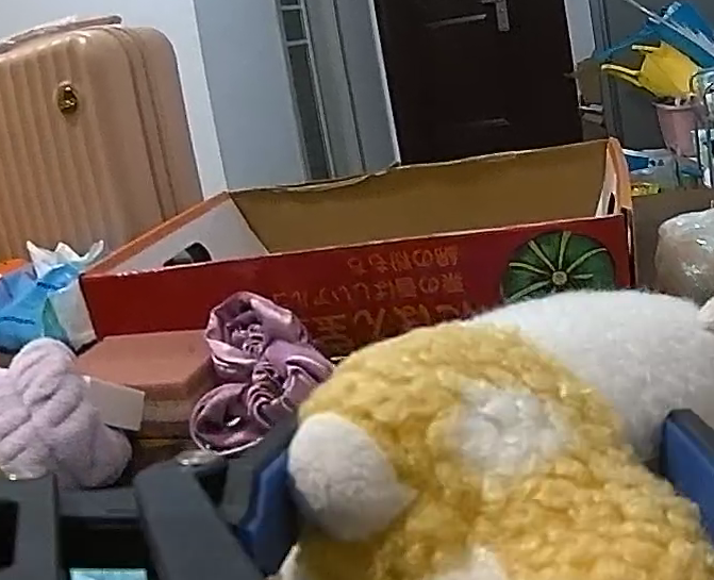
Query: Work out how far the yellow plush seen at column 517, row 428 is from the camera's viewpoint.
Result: 0.111 m.
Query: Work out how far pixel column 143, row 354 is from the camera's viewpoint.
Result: 0.435 m.
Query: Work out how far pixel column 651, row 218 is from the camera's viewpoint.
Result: 0.596 m.
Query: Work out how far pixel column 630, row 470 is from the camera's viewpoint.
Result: 0.108 m.
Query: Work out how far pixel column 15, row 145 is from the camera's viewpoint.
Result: 0.692 m.
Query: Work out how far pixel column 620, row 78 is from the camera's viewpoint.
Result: 2.840 m.
